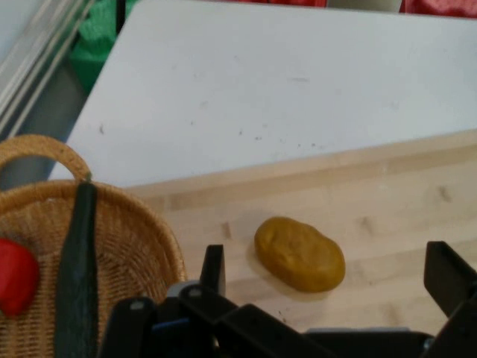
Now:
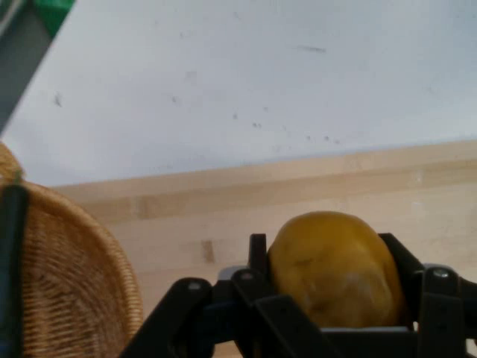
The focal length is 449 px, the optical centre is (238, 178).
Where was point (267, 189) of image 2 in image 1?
[268, 183]
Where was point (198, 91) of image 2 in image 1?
[210, 115]
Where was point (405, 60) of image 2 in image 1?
[372, 82]
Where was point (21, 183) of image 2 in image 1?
[91, 182]
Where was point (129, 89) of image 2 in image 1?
[156, 117]
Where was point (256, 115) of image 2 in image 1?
[256, 130]
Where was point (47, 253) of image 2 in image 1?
[105, 237]
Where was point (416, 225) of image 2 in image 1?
[383, 203]
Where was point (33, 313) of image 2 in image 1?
[97, 280]
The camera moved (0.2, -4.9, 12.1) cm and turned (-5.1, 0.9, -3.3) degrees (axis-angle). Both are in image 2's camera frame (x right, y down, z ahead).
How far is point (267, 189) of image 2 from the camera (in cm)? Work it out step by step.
In image 1: (268, 183)
Lens distortion: small
Corrected for the turn = (268, 183) rotated by (5.1, -0.9, 3.3) degrees = (262, 145)
Parallax in y = 145 - 189 = -44 px
Pixels from centre = 145 - 178 = -33 px
Depth = (focal length · move down - pixels from centre · move ahead) / parallax = (449 · (-4.9) - (-33) · 12.1) / (-44) = (-2200.1 - (-399.3)) / (-44) = -1800.8 / (-44) = 40.9 cm
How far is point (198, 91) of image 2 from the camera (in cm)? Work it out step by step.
In image 1: (210, 115)
Lens distortion: small
Corrected for the turn = (210, 115) rotated by (5.1, -0.9, 3.3) degrees = (207, 72)
Parallax in y = 72 - 91 = -19 px
Pixels from centre = 72 - 178 = -106 px
Depth = (focal length · move down - pixels from centre · move ahead) / parallax = (449 · (-4.9) - (-106) · 12.1) / (-19) = (-2200.1 - (-1282.6)) / (-19) = -917.5 / (-19) = 48.3 cm
